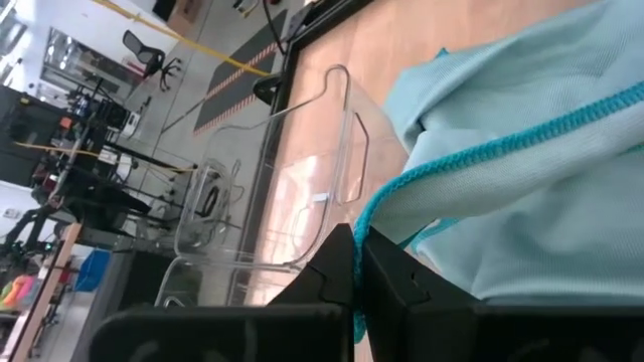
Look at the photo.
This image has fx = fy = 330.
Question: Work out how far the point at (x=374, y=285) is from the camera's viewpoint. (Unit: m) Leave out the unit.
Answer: 0.08

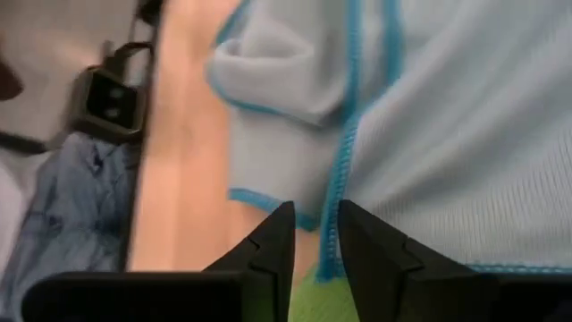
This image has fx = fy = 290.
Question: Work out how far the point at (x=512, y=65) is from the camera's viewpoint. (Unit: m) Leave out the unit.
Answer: 0.10

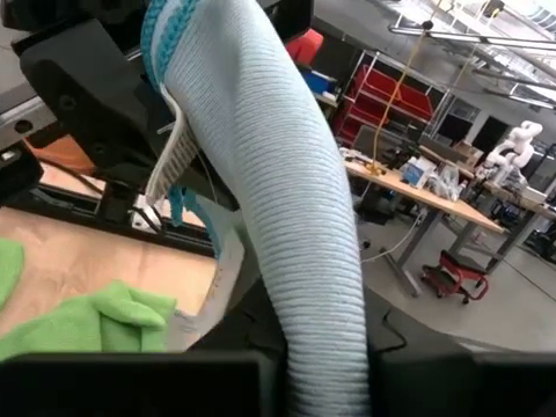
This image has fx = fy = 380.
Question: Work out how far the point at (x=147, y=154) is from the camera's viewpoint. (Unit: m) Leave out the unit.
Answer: 0.15

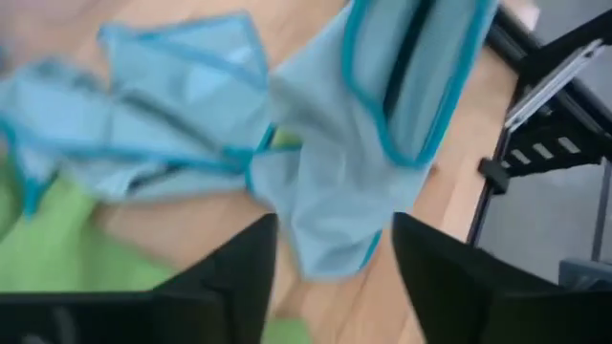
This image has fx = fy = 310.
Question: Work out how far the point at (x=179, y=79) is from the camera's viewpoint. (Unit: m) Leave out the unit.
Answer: 0.29

